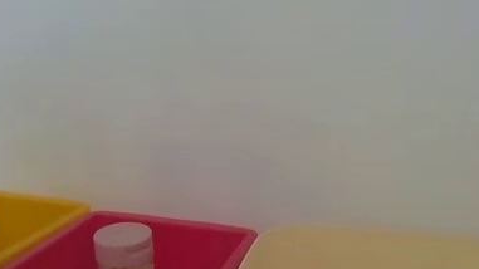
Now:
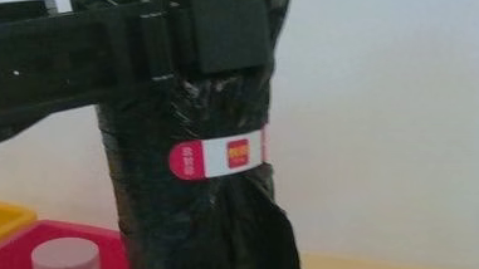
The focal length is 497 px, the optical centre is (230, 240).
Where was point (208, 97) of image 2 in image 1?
moved
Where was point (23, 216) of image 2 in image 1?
[78, 209]
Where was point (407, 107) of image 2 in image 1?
[427, 87]
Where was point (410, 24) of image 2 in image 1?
[425, 10]
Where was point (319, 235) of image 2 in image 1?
[351, 212]
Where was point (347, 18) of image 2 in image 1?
[367, 8]
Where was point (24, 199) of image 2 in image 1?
[75, 196]
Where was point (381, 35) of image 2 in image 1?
[399, 22]
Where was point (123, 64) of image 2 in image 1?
moved
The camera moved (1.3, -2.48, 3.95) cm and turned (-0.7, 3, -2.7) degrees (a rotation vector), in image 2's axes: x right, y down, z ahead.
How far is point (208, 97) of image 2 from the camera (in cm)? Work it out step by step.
In image 1: it moved, so can't triangulate
Estimated depth ≈ 12.7 cm
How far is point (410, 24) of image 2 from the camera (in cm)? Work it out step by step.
In image 1: (425, 10)
Lens distortion: small
Without the rotation = (425, 10) rotated by (0.7, -3, 2.7) degrees = (407, 16)
Disparity in y = 16 - 24 = -8 px, too small to triangulate
Estimated depth ≈ 37.5 cm
